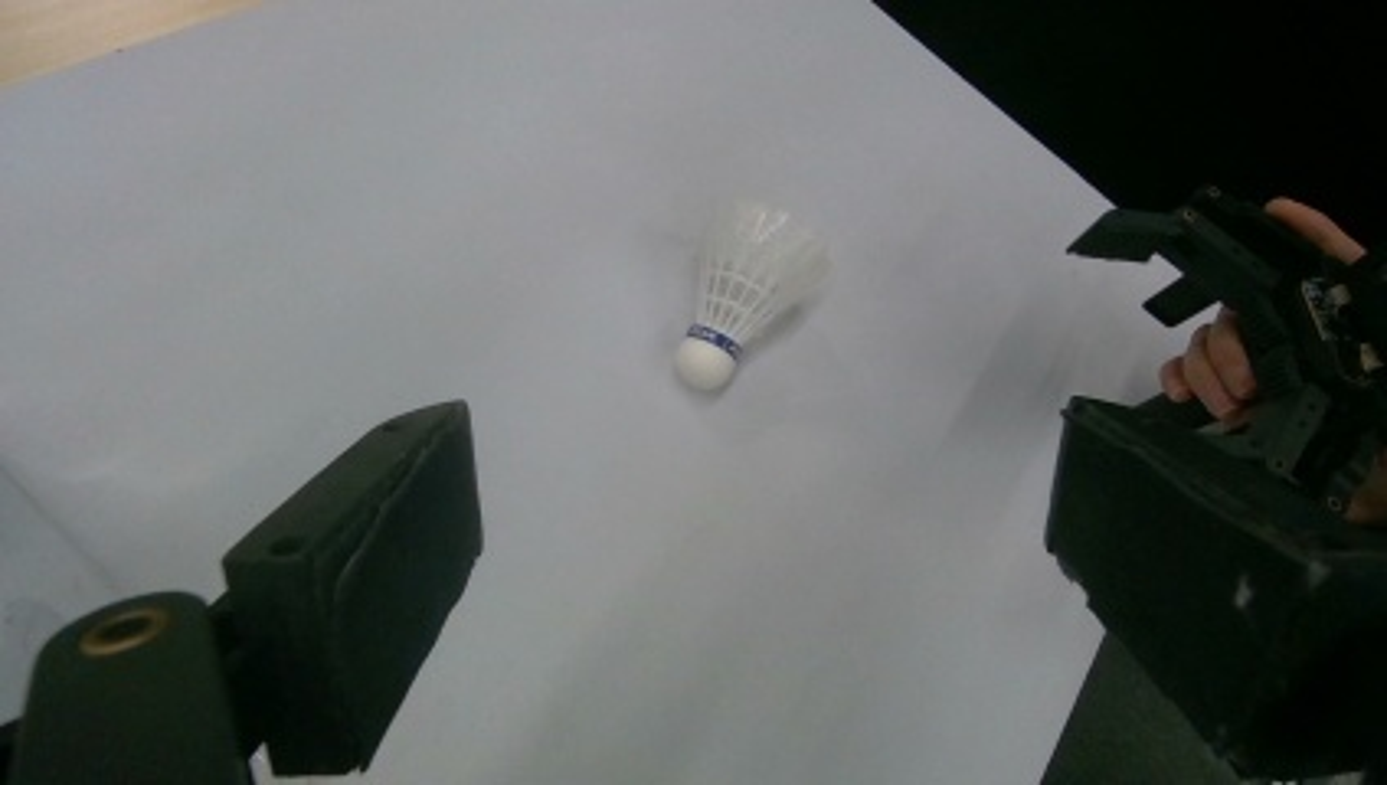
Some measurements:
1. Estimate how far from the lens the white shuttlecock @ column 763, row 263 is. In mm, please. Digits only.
305
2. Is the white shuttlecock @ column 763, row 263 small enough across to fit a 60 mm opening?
Yes
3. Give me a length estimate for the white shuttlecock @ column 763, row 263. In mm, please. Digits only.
74
